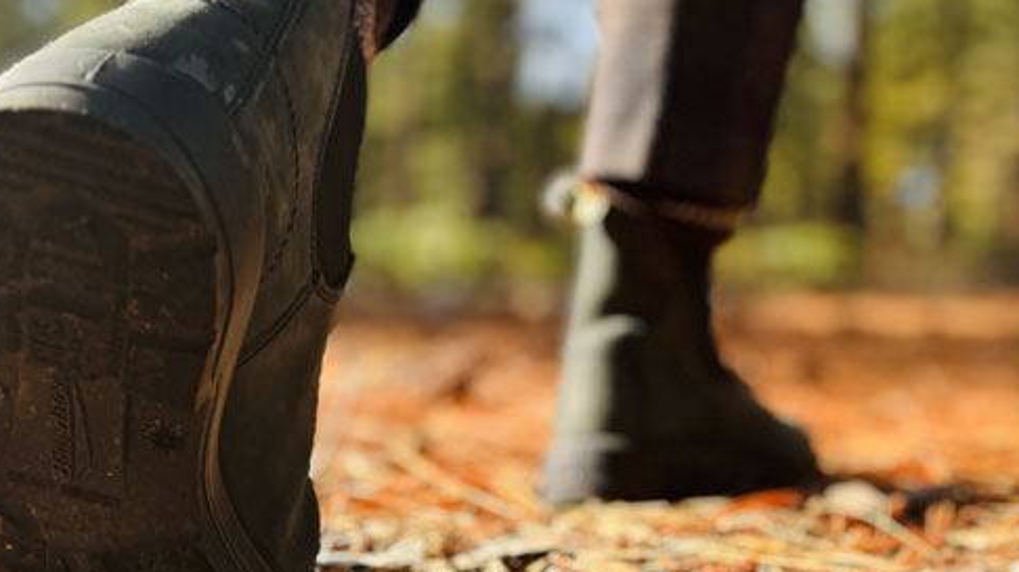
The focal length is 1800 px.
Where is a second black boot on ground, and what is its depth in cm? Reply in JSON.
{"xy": [657, 374], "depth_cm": 91.5}
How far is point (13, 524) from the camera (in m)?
0.607
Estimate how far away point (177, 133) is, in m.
0.571
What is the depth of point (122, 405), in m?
0.592
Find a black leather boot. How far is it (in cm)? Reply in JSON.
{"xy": [154, 279], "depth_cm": 57.9}
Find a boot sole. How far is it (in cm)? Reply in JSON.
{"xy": [87, 363], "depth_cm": 58.7}
